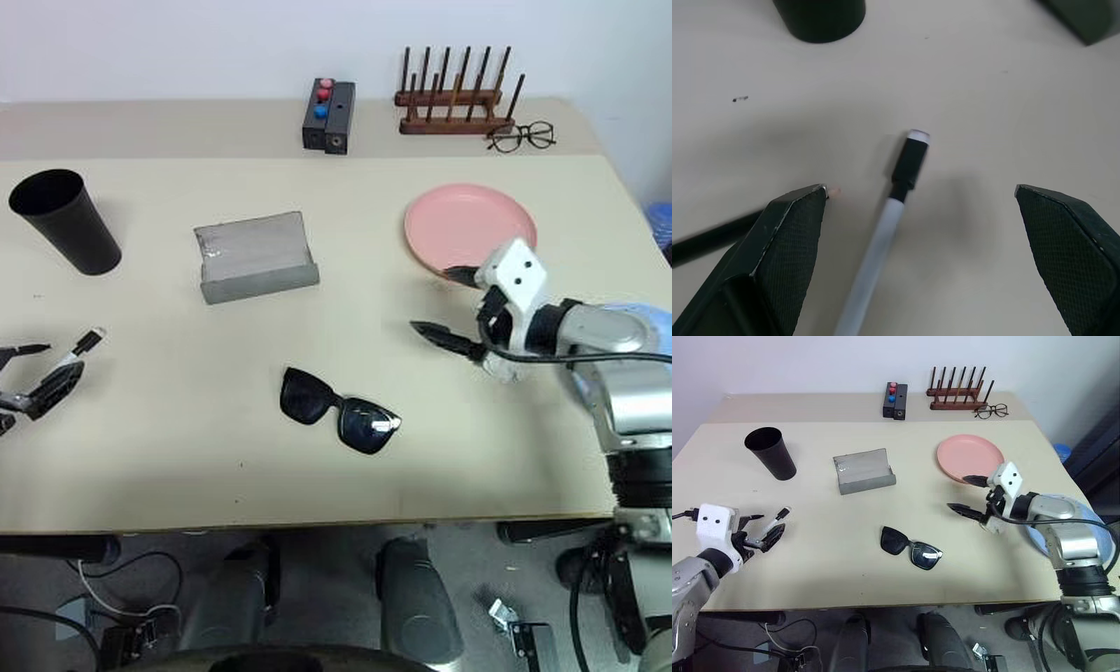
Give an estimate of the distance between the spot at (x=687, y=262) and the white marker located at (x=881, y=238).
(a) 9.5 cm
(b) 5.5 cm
(a) 9.5 cm
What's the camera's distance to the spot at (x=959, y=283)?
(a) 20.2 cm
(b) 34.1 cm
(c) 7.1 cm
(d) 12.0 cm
(d) 12.0 cm
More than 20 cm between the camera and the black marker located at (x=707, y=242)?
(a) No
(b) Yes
(a) No
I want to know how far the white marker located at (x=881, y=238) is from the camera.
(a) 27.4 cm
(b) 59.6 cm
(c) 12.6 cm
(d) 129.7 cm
(c) 12.6 cm
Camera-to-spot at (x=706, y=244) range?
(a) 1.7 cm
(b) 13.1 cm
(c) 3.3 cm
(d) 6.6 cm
(b) 13.1 cm
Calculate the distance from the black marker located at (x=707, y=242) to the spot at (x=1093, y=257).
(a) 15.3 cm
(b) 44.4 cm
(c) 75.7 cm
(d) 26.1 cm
(a) 15.3 cm
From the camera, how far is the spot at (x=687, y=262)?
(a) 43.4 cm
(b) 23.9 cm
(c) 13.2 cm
(c) 13.2 cm
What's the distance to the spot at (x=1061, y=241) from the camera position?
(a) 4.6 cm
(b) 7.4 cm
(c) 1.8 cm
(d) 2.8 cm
(b) 7.4 cm
